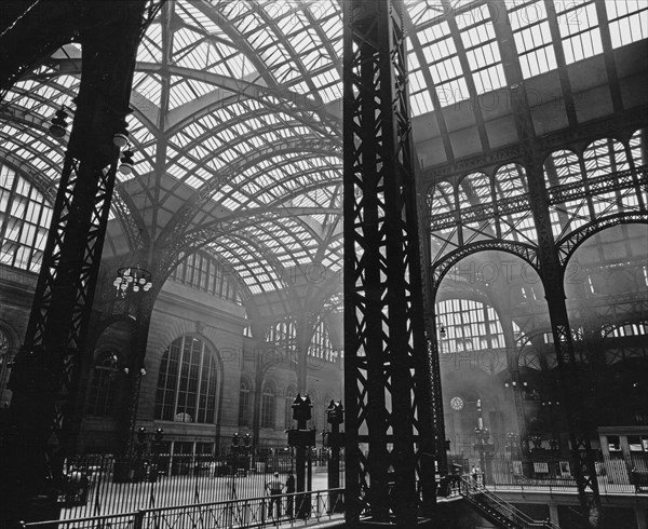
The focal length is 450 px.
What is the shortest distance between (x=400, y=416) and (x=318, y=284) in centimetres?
3519

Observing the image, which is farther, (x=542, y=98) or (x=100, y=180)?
(x=542, y=98)

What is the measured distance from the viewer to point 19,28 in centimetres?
1073

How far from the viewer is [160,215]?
1238 inches

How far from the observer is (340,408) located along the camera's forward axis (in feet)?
43.3

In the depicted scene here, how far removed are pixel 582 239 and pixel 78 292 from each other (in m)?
17.6

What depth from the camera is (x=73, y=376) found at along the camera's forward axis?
802 cm

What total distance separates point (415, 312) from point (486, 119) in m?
18.2

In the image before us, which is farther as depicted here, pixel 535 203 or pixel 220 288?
pixel 220 288

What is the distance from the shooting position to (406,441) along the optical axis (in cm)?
480

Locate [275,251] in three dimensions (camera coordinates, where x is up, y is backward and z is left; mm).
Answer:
(1238, -41375, 4409)

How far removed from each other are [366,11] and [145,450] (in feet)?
95.0

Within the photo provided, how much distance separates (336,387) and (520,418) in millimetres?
23413

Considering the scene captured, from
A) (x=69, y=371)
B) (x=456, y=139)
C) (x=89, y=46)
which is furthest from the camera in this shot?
(x=456, y=139)

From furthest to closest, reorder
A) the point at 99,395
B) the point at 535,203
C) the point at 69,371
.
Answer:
1. the point at 99,395
2. the point at 535,203
3. the point at 69,371

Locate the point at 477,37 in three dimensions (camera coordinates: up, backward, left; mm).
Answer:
(10003, -19844, -6771)

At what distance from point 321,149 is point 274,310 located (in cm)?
2426

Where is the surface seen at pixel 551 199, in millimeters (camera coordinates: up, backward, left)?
(2750, -18984, -9569)

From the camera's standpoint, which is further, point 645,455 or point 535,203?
point 645,455

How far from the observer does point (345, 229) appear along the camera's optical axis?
19.6ft

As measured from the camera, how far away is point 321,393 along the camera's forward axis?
52094mm

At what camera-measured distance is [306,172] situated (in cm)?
2998

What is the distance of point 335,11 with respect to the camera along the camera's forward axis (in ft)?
65.3
